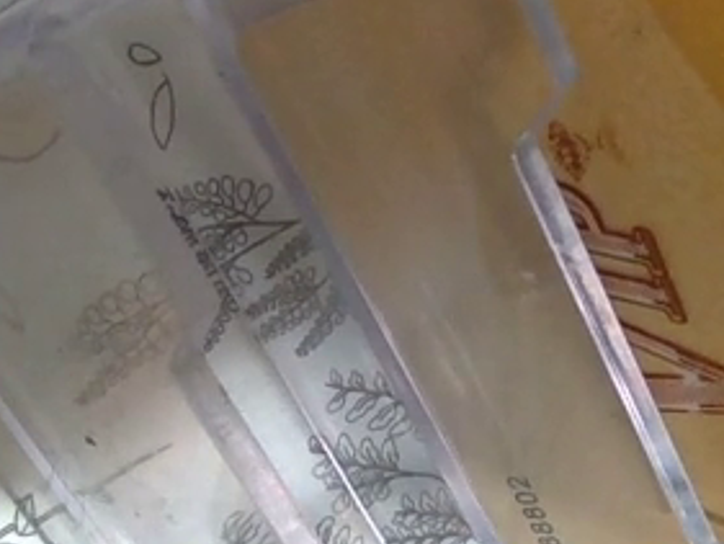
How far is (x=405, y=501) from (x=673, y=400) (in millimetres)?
51

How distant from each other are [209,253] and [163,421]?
0.020 metres

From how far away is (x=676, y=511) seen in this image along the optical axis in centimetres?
10.3

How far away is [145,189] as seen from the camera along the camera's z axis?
0.374 feet

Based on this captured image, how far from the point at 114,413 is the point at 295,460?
2.5 cm

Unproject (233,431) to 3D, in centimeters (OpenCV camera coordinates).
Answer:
(-1.6, 1.9, 12.3)

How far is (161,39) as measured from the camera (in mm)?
113

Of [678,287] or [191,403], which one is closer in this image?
[678,287]

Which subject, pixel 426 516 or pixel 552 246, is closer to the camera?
pixel 552 246

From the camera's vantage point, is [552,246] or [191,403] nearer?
[552,246]

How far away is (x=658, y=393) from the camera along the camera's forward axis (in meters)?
0.096

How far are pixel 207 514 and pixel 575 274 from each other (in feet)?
0.185

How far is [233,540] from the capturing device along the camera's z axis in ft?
0.409

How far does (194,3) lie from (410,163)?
0.119ft

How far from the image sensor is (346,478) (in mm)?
132

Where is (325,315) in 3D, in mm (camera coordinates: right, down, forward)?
(-5, 5, 128)

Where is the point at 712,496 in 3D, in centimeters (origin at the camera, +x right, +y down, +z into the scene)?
(3.4, 2.2, 10.0)

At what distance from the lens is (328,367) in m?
0.129

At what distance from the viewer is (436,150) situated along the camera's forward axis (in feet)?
0.309

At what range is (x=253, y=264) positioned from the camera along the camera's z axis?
0.400ft

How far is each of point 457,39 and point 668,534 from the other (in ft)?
0.185
